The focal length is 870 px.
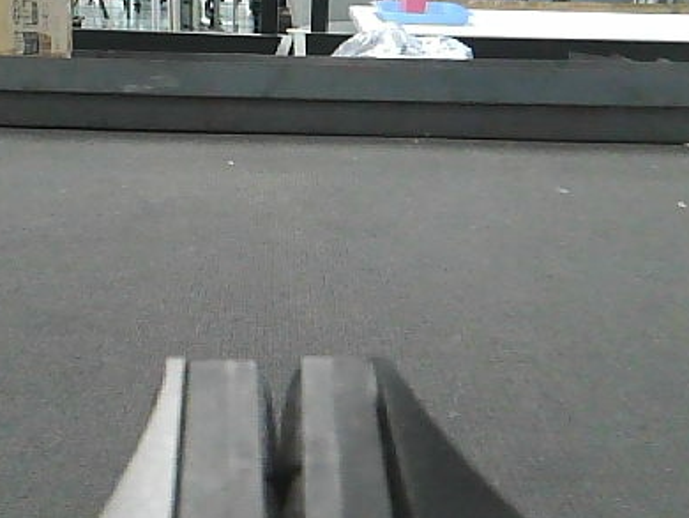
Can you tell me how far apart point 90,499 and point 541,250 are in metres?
0.394

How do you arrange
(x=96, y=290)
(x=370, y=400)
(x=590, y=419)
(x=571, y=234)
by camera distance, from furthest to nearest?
(x=571, y=234) > (x=96, y=290) > (x=590, y=419) > (x=370, y=400)

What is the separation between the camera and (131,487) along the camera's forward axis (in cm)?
9.4

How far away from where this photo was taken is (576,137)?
3.091 feet

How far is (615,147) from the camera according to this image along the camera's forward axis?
924mm

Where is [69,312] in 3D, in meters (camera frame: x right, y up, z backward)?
(-0.165, -0.032, -0.522)

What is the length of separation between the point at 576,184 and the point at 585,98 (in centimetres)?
16.2

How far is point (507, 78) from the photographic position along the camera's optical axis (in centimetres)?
91.1

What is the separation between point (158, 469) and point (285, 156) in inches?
30.06

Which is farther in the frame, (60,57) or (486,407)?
(60,57)

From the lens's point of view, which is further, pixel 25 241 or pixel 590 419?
pixel 25 241

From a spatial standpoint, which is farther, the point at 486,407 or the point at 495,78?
the point at 495,78

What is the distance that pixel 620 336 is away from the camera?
535 mm

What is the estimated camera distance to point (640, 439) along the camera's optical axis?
1.438 ft

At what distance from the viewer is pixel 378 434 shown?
0.329 ft

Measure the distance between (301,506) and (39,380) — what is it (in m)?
0.392

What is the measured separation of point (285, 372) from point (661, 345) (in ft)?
0.722

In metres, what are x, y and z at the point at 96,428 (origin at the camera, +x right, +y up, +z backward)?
(-0.117, -0.080, -0.413)

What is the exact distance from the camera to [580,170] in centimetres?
84.4

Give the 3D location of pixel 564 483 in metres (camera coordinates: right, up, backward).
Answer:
(0.095, -0.097, -0.403)

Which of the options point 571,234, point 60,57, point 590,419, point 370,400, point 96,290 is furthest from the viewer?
point 60,57

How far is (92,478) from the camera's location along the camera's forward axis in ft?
1.247

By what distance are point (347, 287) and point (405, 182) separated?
23.4 centimetres
